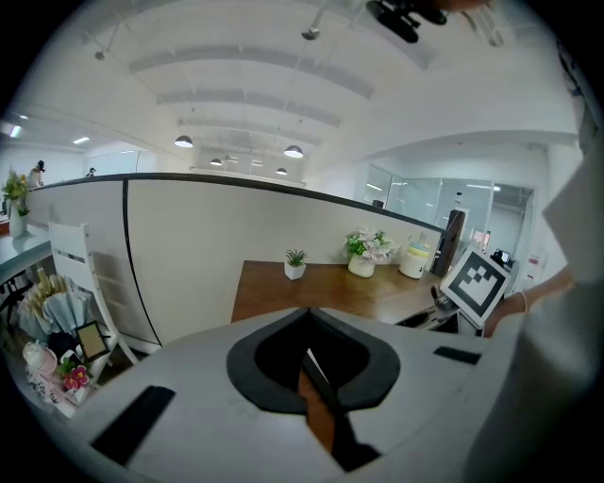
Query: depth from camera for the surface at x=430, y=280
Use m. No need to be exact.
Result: 0.57 m
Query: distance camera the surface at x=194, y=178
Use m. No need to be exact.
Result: 0.37 m
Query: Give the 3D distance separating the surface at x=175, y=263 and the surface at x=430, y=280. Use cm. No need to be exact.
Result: 114 cm
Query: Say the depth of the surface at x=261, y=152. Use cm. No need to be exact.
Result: 484 cm
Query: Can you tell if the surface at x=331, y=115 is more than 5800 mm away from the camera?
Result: No
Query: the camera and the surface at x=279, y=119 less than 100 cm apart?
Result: No
